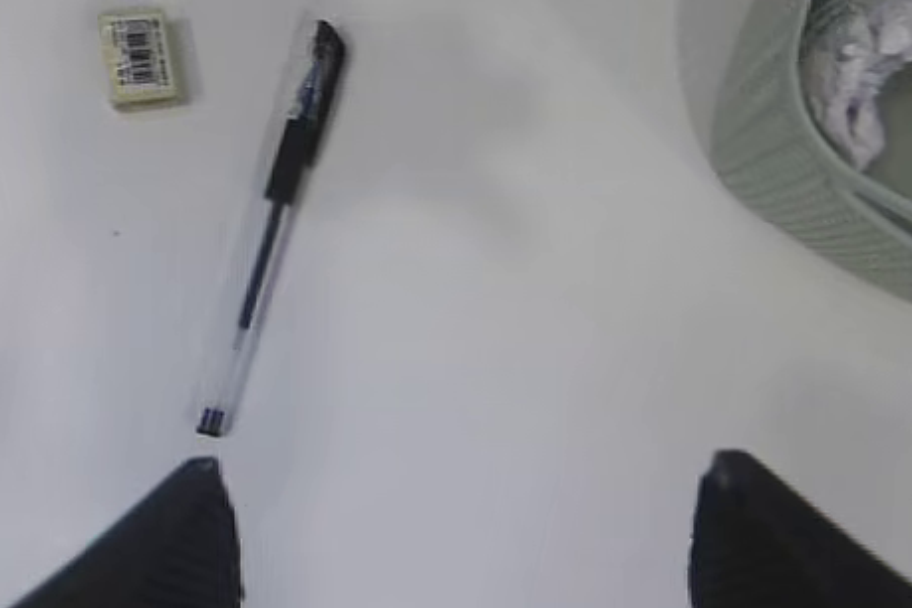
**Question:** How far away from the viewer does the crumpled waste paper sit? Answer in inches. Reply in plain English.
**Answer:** It's roughly 12.6 inches from the lens.

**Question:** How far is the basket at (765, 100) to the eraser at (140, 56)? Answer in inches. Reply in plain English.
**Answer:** It comes to 8.1 inches.

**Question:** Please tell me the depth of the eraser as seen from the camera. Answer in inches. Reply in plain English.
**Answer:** The eraser sits about 13.1 inches away.

